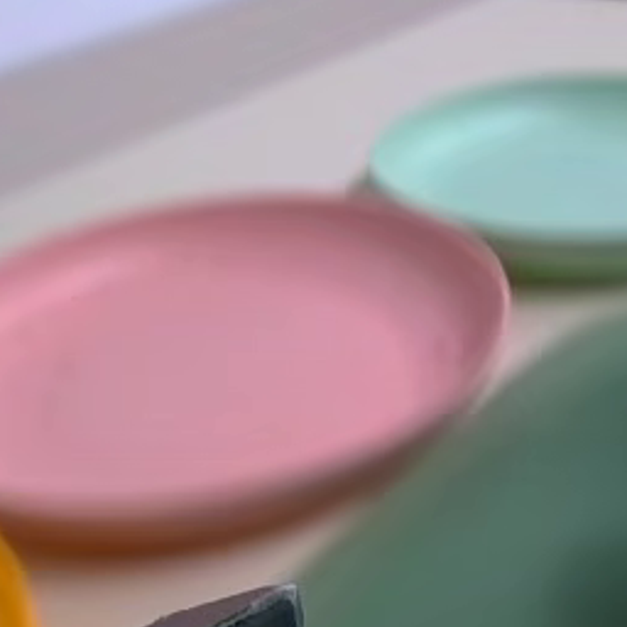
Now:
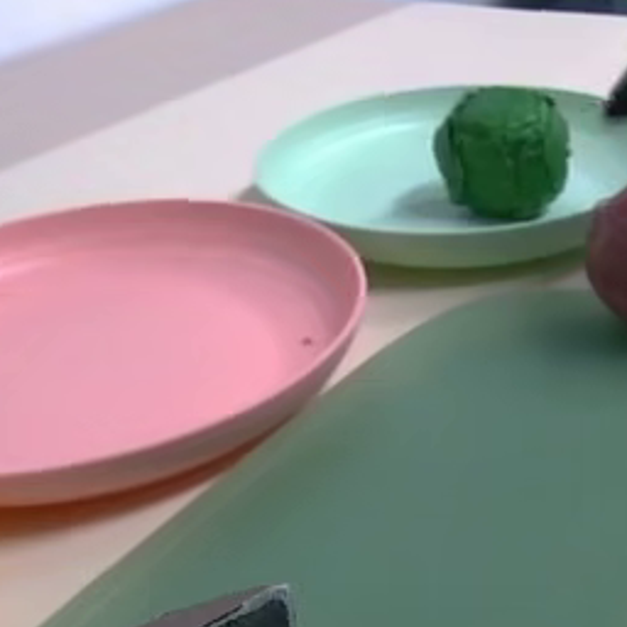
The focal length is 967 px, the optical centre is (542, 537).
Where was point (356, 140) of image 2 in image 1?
[471, 133]
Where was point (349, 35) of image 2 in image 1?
[444, 22]
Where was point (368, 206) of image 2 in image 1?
[499, 202]
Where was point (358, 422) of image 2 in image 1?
[505, 448]
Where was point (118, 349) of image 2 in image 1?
[235, 357]
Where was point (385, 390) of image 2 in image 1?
[530, 411]
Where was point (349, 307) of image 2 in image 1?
[491, 318]
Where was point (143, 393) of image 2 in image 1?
[265, 408]
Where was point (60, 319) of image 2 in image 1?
[170, 324]
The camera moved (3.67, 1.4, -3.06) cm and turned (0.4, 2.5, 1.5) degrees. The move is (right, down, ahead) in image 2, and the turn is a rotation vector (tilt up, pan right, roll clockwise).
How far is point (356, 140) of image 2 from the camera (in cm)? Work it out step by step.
Match in image 1: (471, 133)
Lens distortion: small
Corrected for the turn = (471, 133) rotated by (-0.4, -2.5, -1.5) degrees = (418, 142)
Disparity in x = 418 - 356 = 62 px
Pixels from centre = 418 - 542 = -124 px
Depth = (focal length * move right - pixels from centre * move ahead) / disparity = (967 * 3.67 - (-124) * (-3.06)) / 62 = (3548.89 - 379.44) / 62 = 3169.45 / 62 = 51.1 cm
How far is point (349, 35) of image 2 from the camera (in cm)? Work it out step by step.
Match in image 1: (444, 22)
Lens distortion: too large to triangulate
Depth by eye ~ 74.4 cm
